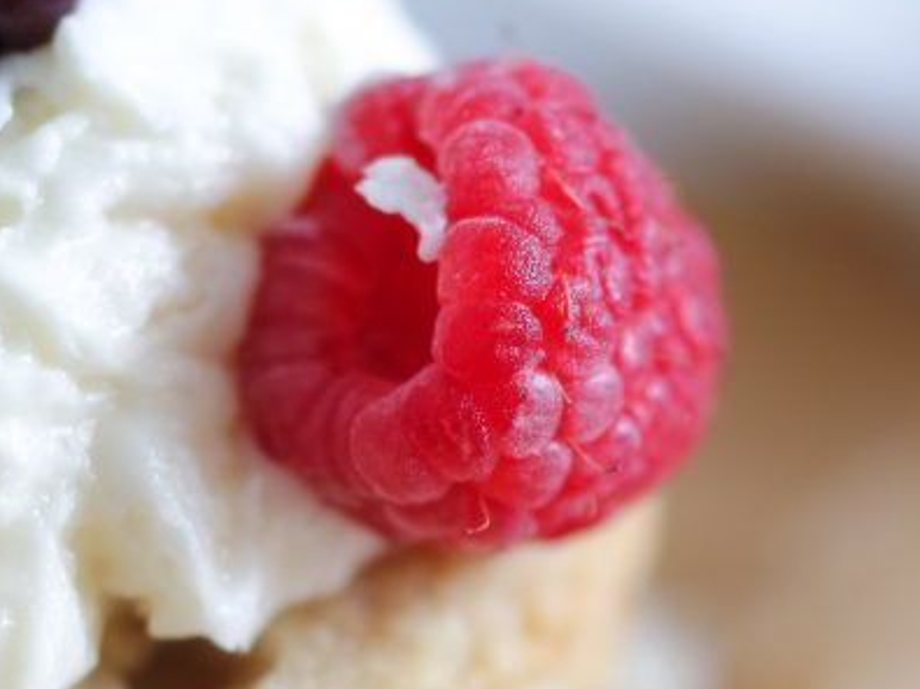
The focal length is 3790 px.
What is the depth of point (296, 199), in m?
0.167
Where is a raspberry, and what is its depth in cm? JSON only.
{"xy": [485, 315], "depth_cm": 15.5}
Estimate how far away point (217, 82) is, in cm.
16.7
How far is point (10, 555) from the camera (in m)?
0.157
